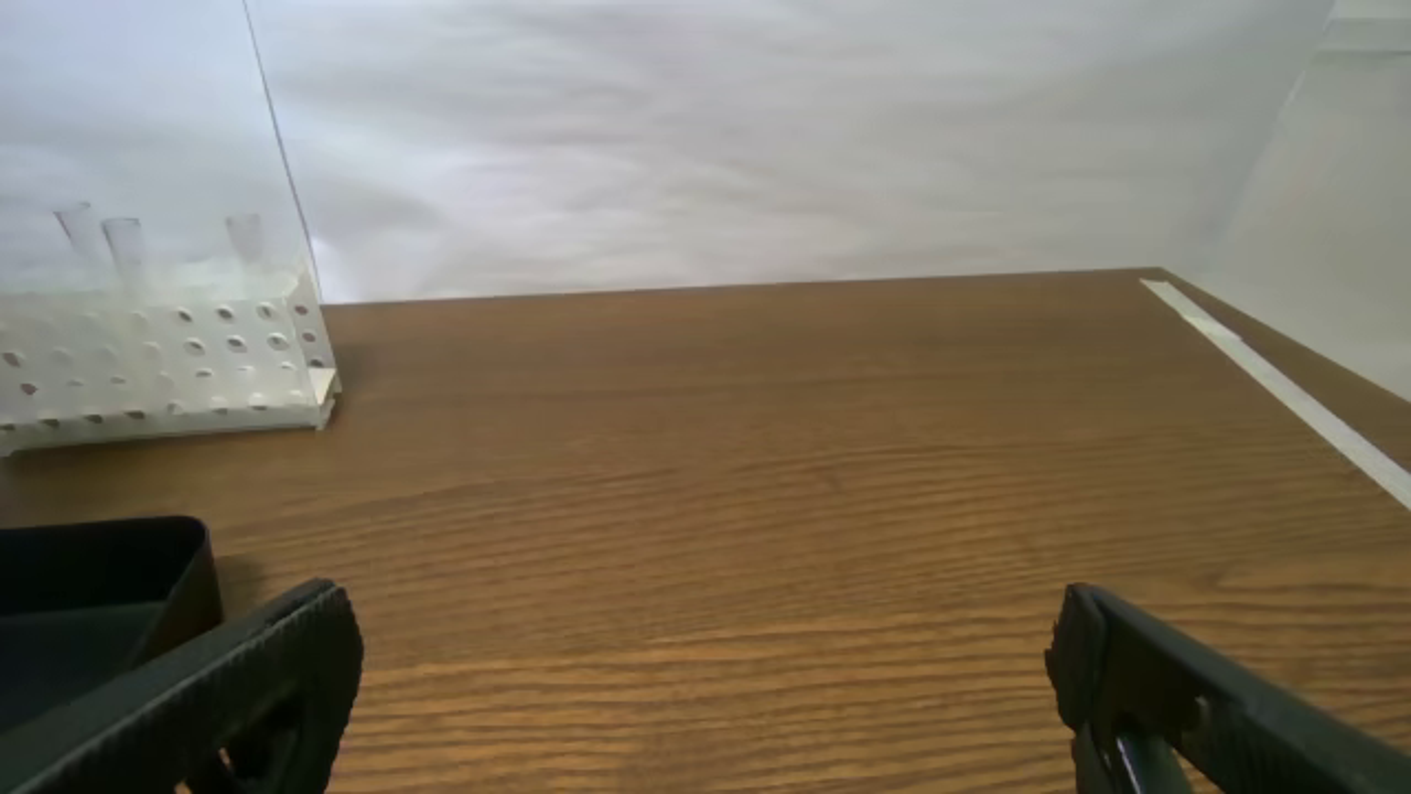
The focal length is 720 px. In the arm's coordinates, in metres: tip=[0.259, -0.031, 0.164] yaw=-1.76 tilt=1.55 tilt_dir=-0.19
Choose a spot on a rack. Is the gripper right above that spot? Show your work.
Rack: at (164, 362)
Going straight down, the gripper lands: below the image
Error right in the image: about -0.310 m
Error up in the image: about 0.290 m
Image right, in the arm's axes = (cos(yaw), sin(yaw)) = (cos(-1.76), sin(-1.76)) = (-0.188, -0.982)
Image up, in the arm's axes = (-sin(yaw), cos(yaw)) = (0.982, -0.188)
Move = error right * image right + error up * image up = -0.310 * (-0.188, -0.982) + 0.290 * (0.982, -0.188) = (0.343, 0.250) m
Goal = tip + move = (0.259, -0.031) + (0.343, 0.250) = (0.602, 0.219) m
Length of the move = sqrt(0.343^2 + 0.250^2) = 0.424 m
Lined up (within 0.02 m)? 0.424 >= 0.02, so no
